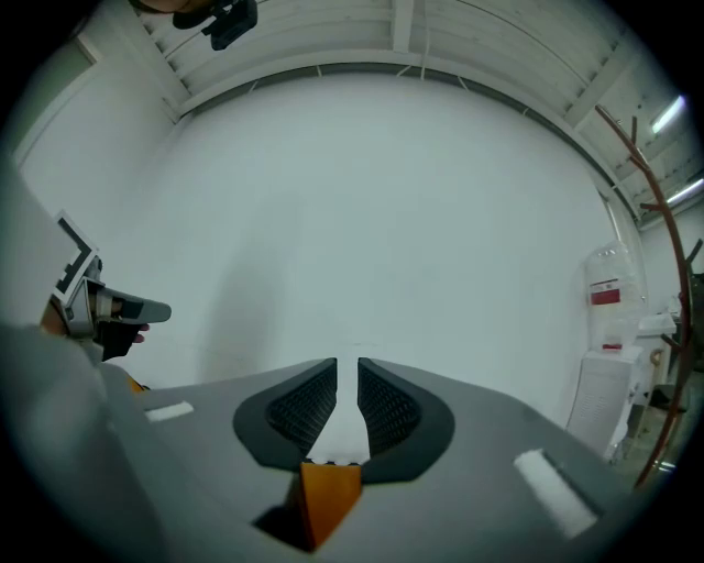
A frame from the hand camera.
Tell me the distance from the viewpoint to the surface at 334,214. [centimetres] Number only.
46.8
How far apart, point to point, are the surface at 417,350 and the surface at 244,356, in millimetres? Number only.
475
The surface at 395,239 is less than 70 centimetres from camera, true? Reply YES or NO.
YES
